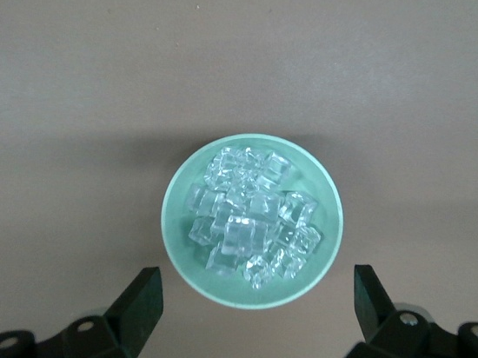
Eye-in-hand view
- lateral offset of the bowl at pixel 175,202 from the gripper fingers? Use a full sentence.
- The left/right displacement of the bowl at pixel 175,202 relative to the tool tip is 6.8 cm left.
- In the direction the fingers point, how far is the ice at pixel 250,223 ahead of the jaws? Use a full sentence.
- The axial distance from the jaws to the ice at pixel 250,223 is 11.2 cm.
- The ice at pixel 250,223, relative to the gripper: left side or right side? Use a full sentence.
- Aligning the TCP with the ice at pixel 250,223 requires a shift to the left.
